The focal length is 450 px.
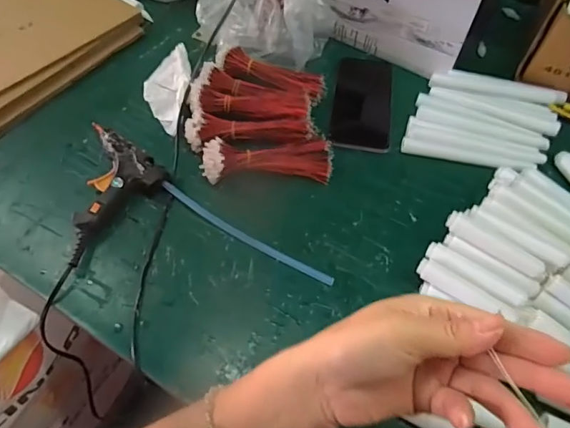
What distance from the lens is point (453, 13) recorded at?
1.689ft

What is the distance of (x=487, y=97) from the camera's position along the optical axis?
1.880ft

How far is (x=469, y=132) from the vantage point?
537 millimetres

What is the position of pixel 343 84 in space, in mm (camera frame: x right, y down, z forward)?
(90, -201, 683)

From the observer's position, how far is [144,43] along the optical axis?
0.623m

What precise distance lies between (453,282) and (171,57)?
0.453 meters

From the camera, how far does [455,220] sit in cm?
42.6

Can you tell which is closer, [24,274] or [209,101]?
[24,274]

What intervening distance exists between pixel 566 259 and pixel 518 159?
0.152 m

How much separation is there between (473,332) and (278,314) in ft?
0.690

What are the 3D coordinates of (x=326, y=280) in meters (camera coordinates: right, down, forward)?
(0.040, 0.063, 0.438)

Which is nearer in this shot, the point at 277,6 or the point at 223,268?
the point at 223,268

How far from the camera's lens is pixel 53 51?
60.1 cm

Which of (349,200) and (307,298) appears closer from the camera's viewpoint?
(307,298)

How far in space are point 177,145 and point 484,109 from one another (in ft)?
1.251

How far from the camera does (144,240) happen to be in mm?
458

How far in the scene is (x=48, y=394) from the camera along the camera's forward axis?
691mm

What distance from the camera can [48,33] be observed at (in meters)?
0.606

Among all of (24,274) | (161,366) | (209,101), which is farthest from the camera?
(209,101)

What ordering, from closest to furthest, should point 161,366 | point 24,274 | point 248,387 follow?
point 248,387 < point 161,366 < point 24,274

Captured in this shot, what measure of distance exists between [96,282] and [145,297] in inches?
2.15

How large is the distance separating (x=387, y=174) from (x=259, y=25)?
0.841ft

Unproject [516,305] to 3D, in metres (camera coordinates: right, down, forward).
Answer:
(0.201, 0.078, 0.399)
